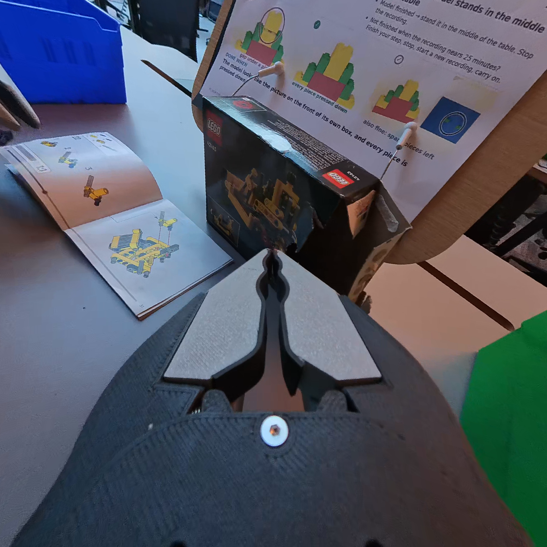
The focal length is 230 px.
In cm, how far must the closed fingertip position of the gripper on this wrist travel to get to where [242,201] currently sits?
7.3

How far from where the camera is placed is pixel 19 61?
0.957 feet

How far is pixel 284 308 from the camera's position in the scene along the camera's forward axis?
89mm

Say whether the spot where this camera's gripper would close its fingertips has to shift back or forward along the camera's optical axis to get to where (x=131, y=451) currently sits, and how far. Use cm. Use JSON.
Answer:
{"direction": "back", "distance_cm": 10.6}

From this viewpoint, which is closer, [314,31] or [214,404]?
[214,404]

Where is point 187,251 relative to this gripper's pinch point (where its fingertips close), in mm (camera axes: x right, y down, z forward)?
(-86, -8, 78)

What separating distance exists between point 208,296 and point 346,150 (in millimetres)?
199

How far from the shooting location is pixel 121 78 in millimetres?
371

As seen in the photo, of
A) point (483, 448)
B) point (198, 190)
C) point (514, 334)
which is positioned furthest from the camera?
point (198, 190)

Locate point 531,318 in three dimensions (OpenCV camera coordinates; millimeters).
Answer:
(227, 40, 202)

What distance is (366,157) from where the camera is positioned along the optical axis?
0.688 feet

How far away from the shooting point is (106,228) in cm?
21.9

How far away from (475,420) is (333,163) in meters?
0.22

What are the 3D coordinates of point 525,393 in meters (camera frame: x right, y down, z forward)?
(0.168, 0.080, 0.153)

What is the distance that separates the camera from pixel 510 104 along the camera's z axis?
164 mm

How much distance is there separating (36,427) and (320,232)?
200 mm

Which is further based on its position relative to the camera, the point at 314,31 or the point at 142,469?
the point at 314,31

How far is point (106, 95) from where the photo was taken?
373 millimetres

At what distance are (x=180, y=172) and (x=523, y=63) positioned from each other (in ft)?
1.11

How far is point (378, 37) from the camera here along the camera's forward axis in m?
0.19

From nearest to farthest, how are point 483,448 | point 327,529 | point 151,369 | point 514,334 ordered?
point 327,529 < point 151,369 < point 483,448 < point 514,334

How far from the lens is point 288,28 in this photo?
0.23m

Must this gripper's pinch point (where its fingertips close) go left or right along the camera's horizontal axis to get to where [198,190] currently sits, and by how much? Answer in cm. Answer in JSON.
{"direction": "left", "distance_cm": 9.8}

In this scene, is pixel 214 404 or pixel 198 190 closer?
pixel 214 404

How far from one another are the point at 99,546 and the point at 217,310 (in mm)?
60

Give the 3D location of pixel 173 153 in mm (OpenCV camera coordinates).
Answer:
(-148, -178, 341)

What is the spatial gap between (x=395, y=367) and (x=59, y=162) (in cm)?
31.4
